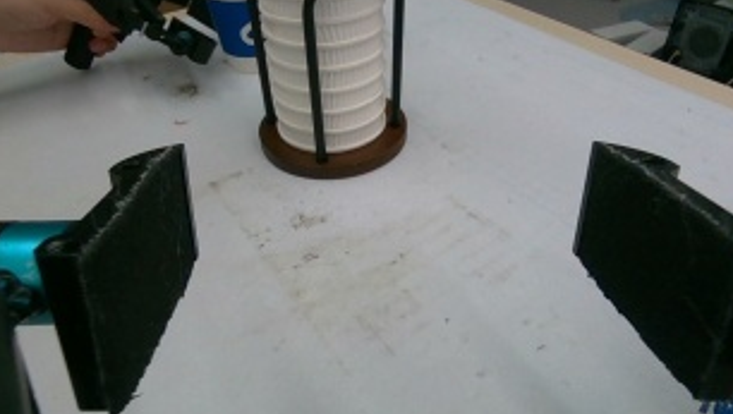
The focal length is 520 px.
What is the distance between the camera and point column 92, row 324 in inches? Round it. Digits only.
3
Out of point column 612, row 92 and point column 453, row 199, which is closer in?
point column 453, row 199
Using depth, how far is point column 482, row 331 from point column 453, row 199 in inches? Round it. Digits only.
4
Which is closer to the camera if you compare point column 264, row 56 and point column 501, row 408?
point column 501, row 408
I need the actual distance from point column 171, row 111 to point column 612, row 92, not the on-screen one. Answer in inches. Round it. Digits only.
14
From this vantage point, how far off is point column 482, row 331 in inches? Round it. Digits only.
10
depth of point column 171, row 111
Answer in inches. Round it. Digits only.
17
